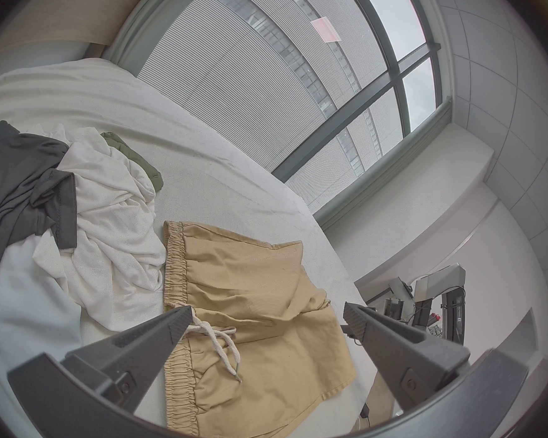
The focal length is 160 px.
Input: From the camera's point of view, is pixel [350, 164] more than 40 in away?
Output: yep
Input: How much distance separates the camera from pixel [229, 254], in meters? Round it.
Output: 0.30 m
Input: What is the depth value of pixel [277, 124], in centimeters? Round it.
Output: 120 cm
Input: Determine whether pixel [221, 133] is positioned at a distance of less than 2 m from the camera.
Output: yep
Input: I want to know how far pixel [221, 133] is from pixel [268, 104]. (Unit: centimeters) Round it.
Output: 40 cm
